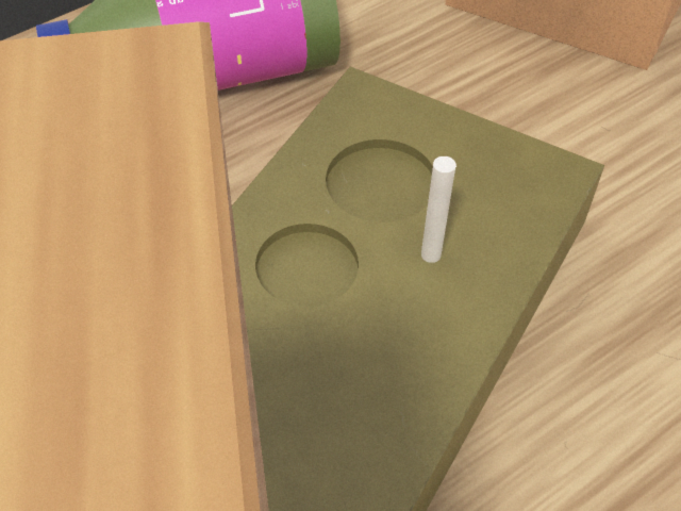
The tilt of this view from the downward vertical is 37 deg.
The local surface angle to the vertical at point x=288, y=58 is 6 deg.
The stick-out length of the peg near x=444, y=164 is 2 inches.
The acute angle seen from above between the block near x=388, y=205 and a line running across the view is 60 deg.
